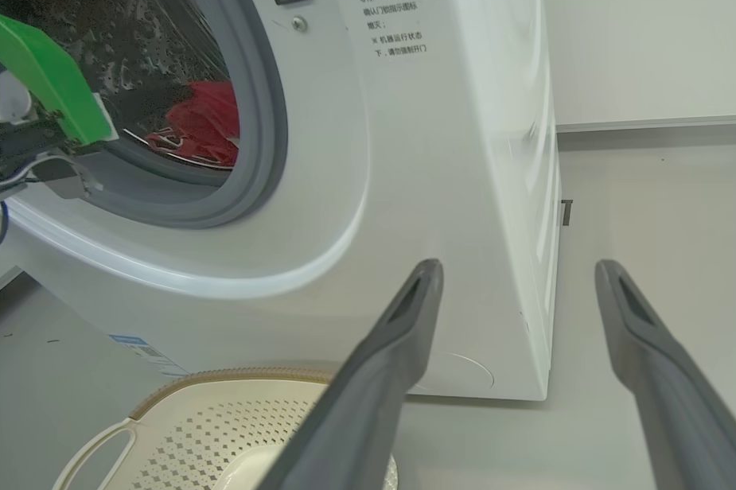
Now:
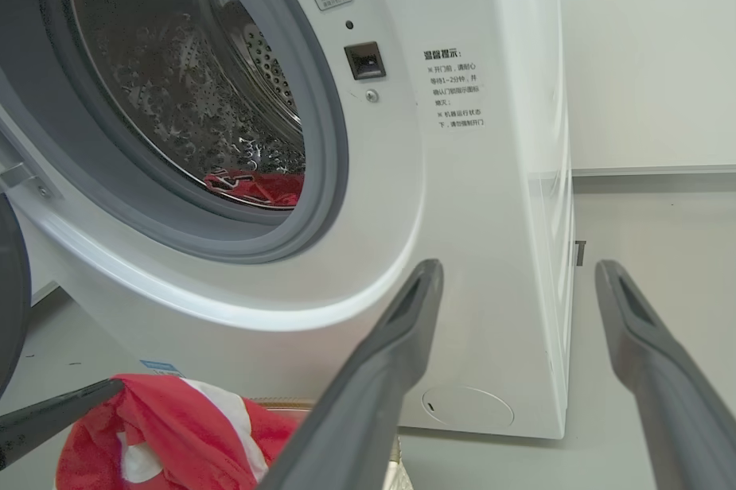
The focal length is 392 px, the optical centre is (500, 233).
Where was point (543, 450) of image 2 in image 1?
[524, 412]
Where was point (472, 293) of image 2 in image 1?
[436, 253]
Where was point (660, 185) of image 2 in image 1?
[650, 140]
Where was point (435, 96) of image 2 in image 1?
[367, 17]
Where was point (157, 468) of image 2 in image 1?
moved
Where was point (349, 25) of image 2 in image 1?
out of view
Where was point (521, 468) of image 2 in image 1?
[503, 431]
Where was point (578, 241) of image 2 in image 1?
[565, 200]
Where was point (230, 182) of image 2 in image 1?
[174, 141]
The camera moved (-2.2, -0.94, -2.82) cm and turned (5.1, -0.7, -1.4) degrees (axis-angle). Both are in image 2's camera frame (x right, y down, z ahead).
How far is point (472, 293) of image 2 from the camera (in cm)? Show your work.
Match in image 1: (436, 253)
Lens distortion: small
Without the rotation = (436, 253) rotated by (-5.1, 0.7, 1.4) degrees = (439, 287)
Parallax in x = 439 − 472 = -33 px
Pixels from centre = 439 − 500 = -61 px
Depth = (focal length × move right − pixels from centre × move ahead) / parallax = (392 × (-2.2) − (-61) × (-2.82)) / (-33) = (-862.4 − 172.02) / (-33) = -1034.42 / (-33) = 31.3 cm
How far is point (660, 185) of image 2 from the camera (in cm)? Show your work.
Match in image 1: (650, 140)
Lens distortion: small
Without the rotation = (650, 140) rotated by (-5.1, 0.7, 1.4) degrees = (655, 180)
Parallax in x = 655 − 660 = -5 px, too small to triangulate
Depth by eye ≈ 91.2 cm
